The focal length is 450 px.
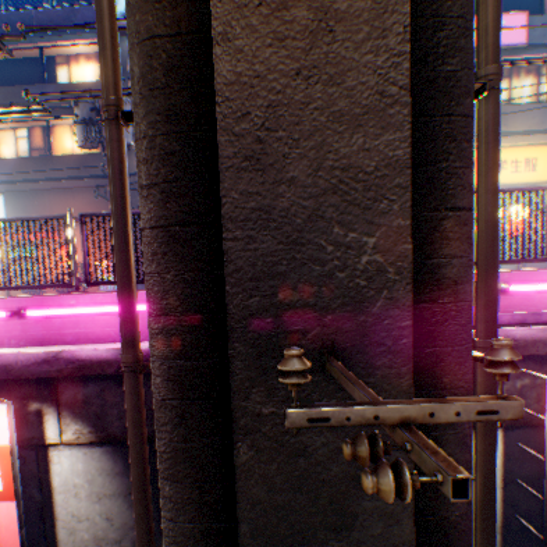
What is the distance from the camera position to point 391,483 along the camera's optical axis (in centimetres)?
149

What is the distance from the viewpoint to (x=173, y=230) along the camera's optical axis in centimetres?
399

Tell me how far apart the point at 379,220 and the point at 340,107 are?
93 cm

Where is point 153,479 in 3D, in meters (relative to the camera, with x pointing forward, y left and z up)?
(6.24, 1.80, -3.10)

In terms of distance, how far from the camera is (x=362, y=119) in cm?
374

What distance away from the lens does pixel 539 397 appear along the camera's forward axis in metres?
6.67

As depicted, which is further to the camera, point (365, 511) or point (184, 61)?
point (184, 61)

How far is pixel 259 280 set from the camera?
144 inches

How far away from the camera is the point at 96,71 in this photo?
2040cm

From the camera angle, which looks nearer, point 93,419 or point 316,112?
point 316,112

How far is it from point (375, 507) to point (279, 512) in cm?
82

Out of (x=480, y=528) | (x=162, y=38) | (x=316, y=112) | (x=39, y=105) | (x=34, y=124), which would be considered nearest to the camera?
(x=316, y=112)

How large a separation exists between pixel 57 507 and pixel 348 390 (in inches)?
224

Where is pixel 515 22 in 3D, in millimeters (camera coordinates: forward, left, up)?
(17955, -8392, 8686)

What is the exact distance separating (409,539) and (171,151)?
3.95 m

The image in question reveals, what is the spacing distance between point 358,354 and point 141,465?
260 cm

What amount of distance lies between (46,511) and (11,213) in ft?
55.3

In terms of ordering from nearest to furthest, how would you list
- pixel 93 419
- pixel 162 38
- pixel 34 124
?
pixel 162 38 < pixel 93 419 < pixel 34 124

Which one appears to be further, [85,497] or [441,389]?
[85,497]

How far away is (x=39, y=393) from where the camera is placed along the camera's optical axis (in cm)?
605

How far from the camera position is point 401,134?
3765mm

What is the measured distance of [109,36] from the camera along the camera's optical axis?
4438 millimetres

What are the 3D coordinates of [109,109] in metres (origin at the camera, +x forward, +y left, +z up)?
(4.41, 1.63, 1.59)
